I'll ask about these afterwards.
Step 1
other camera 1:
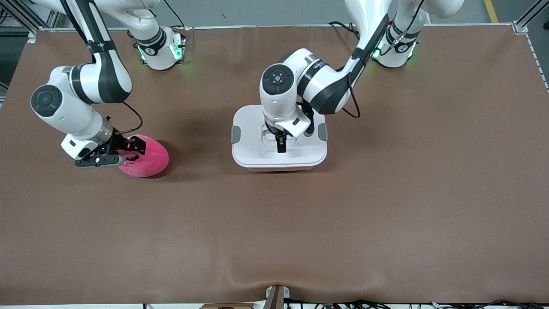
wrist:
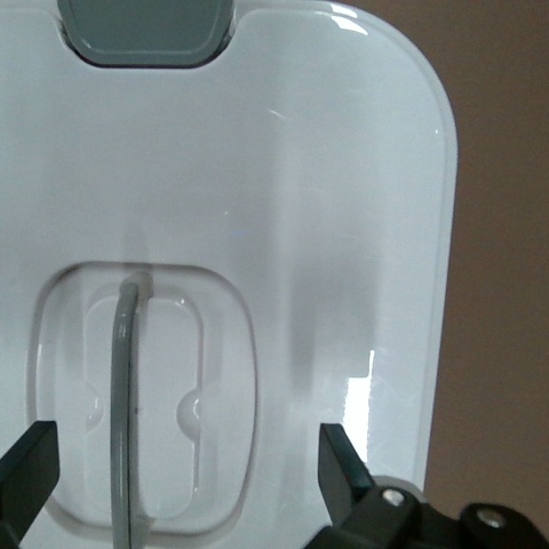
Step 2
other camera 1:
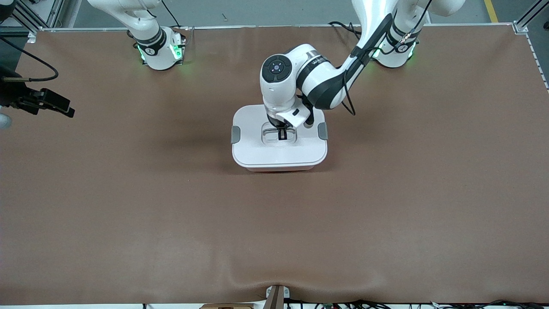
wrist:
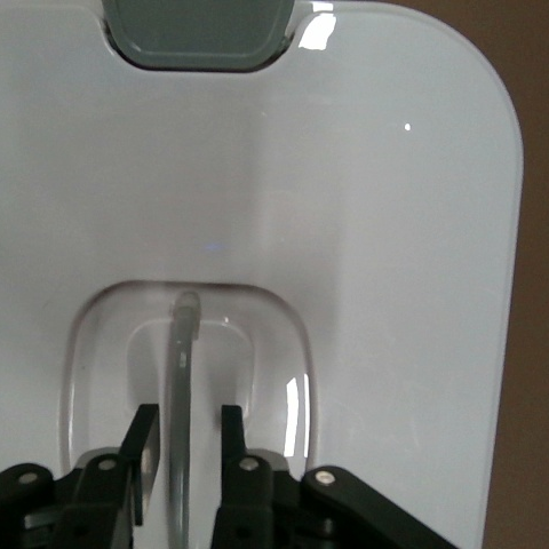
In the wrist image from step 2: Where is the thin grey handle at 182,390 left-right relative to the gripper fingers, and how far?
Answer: left 0.2 centimetres
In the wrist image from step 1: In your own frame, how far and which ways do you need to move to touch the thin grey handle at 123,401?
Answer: left 2.7 centimetres, up 1.2 centimetres and forward 1.4 centimetres
